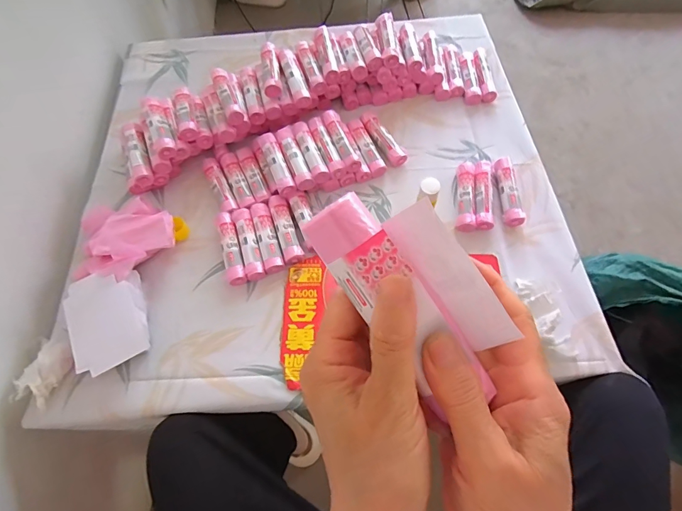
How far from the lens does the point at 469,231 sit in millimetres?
629

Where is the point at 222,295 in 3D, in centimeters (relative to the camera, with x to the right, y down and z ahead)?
(-17.2, 5.9, 58.4)

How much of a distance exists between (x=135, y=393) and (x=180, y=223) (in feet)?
0.820

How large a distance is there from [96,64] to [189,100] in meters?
0.213

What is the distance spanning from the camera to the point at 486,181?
638 millimetres

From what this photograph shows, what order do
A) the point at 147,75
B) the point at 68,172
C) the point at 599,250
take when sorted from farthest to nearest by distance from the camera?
the point at 599,250 → the point at 147,75 → the point at 68,172

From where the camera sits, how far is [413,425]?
17.4 centimetres

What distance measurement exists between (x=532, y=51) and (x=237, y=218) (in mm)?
1238

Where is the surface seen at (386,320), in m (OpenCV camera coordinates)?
(0.020, 0.028, 0.175)

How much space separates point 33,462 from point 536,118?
148.4 centimetres

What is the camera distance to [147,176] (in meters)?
0.615

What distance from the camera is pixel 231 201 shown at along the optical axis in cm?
64.2

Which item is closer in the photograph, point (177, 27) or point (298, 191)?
point (298, 191)

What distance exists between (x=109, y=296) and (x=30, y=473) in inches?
12.98

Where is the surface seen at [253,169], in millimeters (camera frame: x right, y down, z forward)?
(-146, -144, 670)

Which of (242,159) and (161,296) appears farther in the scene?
(242,159)

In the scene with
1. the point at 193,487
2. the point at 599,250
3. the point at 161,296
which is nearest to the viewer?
the point at 193,487

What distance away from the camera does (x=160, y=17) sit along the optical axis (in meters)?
1.033

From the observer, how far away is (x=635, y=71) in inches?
51.56

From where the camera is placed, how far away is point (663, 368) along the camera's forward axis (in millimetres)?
699

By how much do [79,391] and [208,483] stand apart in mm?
218

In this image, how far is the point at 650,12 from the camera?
1358 millimetres
